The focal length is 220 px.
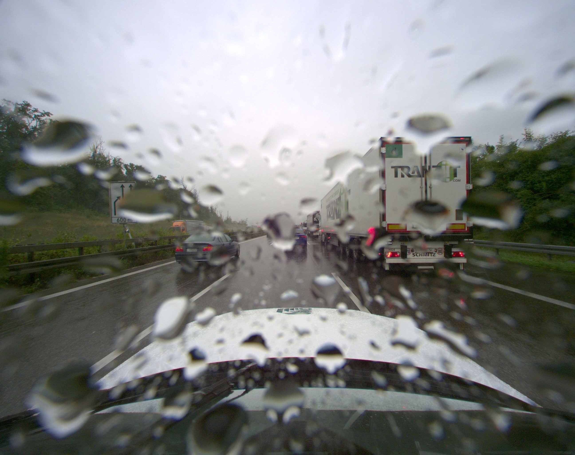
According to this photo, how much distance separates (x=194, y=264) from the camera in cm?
787

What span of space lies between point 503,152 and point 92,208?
15.2 meters

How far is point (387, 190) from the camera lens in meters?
6.10

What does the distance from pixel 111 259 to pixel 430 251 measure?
1139cm

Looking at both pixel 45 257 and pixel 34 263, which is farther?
pixel 45 257

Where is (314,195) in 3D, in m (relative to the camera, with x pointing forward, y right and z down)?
(30.95, 3.28, -4.32)

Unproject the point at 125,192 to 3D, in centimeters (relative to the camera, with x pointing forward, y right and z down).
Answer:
(1038, -799, -162)

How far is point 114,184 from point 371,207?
11.6m

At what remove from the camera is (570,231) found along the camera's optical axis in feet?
33.8

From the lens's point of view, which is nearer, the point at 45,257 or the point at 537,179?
the point at 45,257

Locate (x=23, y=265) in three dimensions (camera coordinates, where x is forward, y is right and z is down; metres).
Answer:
(5.61, -6.99, 1.02)

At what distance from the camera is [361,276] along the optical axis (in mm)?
6213

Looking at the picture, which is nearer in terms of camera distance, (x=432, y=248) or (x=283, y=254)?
(x=432, y=248)

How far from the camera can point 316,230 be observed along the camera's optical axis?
31.1m

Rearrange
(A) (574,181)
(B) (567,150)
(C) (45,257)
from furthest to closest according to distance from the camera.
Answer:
(B) (567,150)
(A) (574,181)
(C) (45,257)

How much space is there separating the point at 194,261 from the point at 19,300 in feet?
13.3

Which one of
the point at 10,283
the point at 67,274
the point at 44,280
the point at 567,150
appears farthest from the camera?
the point at 567,150

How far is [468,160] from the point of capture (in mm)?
6059

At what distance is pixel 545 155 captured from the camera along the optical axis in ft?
37.2

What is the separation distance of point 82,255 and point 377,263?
35.6 feet

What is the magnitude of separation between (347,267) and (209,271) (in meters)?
4.88

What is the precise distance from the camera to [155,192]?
10855mm

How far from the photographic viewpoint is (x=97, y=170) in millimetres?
9849
